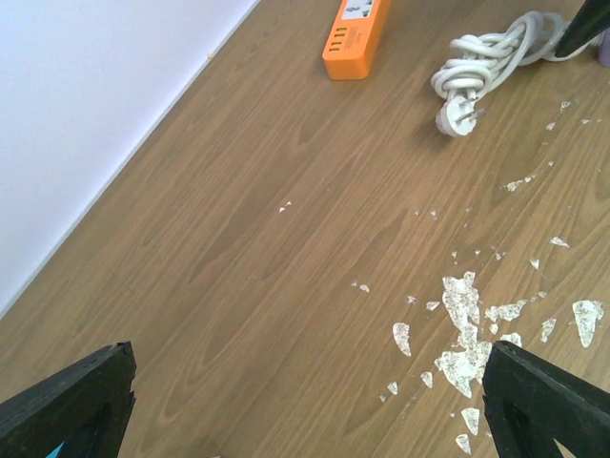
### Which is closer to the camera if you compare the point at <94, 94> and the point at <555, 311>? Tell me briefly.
The point at <555, 311>.

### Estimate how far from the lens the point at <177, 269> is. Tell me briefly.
Close to 41.2 cm.

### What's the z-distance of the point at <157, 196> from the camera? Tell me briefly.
47.0 cm.

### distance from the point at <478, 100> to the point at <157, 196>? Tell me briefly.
Straight line: 37.9 cm.

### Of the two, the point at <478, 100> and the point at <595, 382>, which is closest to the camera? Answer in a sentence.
The point at <595, 382> sits closer.

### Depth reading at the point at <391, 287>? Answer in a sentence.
It's roughly 32.2 cm from the lens.

